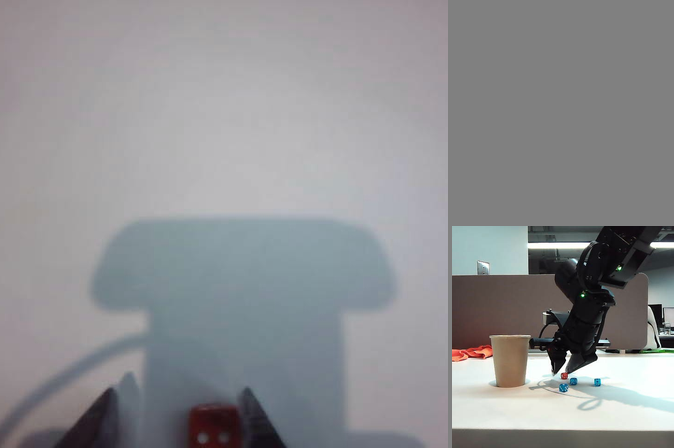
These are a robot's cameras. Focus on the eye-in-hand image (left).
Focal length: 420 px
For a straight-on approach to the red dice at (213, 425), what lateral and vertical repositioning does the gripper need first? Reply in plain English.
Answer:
You point straight at the red dice at (213, 425) after moving 8 millimetres right and 17 millimetres down.
